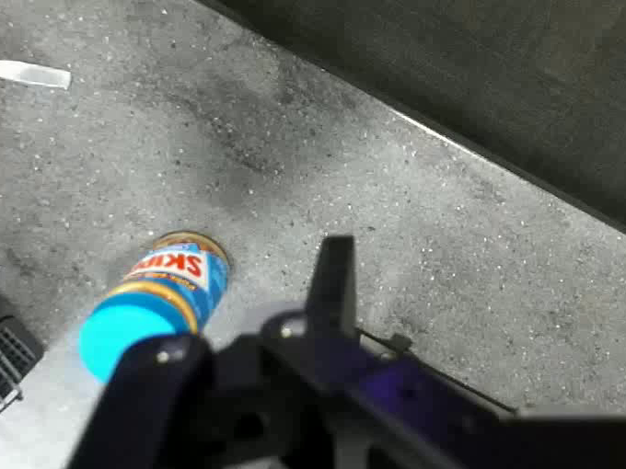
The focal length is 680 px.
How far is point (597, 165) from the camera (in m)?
1.58
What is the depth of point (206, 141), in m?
0.56
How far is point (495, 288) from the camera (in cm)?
59.9
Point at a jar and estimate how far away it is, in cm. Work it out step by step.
Pixel: (183, 270)
Edges: (94, 377), (217, 243)
Span in the image = √((217 - 94)² + (377 - 243)²) = 182 px
Physical span ≈ 14.7 cm
Distance = focal length × physical span / span in the image = 680 × 14.7 / 182 = 54.9 cm
